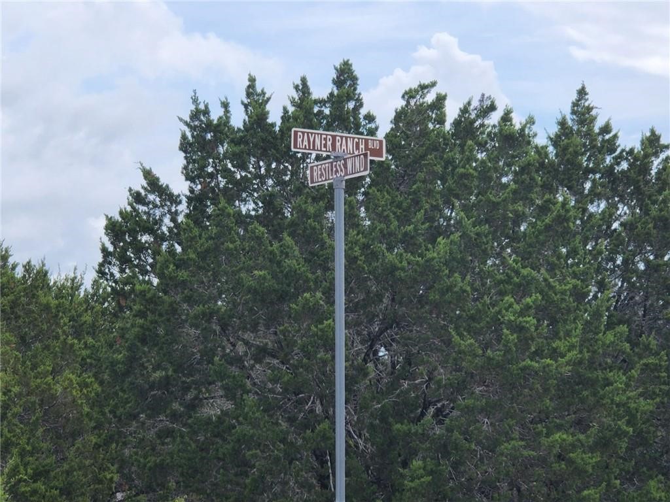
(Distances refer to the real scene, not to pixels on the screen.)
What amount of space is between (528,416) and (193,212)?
556 inches

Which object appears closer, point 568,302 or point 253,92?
point 568,302

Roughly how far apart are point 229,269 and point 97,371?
8.63 meters

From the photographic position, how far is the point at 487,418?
81.4 feet

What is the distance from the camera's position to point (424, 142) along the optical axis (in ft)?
101

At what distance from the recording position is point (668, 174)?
3231 cm

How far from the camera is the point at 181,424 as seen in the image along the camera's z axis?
28.5 meters

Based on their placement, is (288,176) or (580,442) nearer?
(580,442)

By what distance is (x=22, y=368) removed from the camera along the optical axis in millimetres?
31875

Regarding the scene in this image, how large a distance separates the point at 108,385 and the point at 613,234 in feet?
60.7

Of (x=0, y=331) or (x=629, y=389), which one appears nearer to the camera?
(x=629, y=389)

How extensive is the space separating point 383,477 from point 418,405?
2.32 metres

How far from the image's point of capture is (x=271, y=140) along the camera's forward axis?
30.7 m

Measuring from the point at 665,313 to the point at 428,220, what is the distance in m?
8.73

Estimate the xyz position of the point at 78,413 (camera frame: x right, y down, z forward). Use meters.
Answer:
(-9.19, 5.82, 32.56)

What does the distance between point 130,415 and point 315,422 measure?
6935mm

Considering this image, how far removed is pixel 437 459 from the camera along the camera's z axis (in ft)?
80.7

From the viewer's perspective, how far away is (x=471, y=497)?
24766mm

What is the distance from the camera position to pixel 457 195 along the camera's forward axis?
2919 cm

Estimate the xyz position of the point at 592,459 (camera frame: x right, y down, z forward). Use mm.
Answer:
(6966, 5638, 24625)

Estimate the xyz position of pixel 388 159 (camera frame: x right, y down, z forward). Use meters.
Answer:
(1.78, -3.01, 30.00)
